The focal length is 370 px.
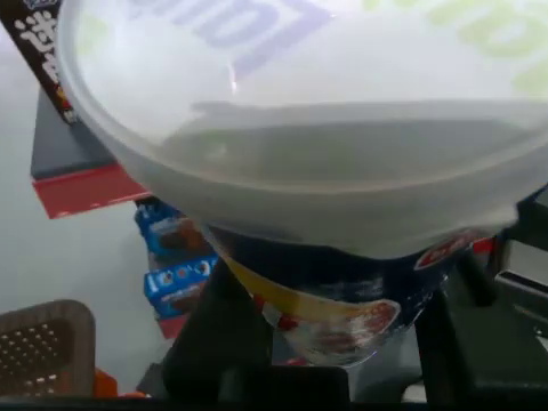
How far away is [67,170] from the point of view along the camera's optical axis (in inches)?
14.98

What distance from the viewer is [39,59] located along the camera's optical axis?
37.3 cm

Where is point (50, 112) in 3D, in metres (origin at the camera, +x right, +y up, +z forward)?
(-0.241, 0.101, 0.436)

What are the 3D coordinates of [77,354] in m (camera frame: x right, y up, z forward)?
(-0.184, -0.141, 0.371)

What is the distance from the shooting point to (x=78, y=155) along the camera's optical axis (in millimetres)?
392

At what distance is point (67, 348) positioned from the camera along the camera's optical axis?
370 mm

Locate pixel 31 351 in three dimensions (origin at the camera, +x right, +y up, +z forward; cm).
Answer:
(-21.8, -13.2, 36.1)

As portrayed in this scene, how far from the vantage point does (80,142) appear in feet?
1.324

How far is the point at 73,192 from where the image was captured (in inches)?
15.16

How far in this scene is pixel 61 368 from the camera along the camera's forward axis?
0.380 metres

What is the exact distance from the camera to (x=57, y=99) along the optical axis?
39.9cm

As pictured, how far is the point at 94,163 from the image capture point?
15.16 inches
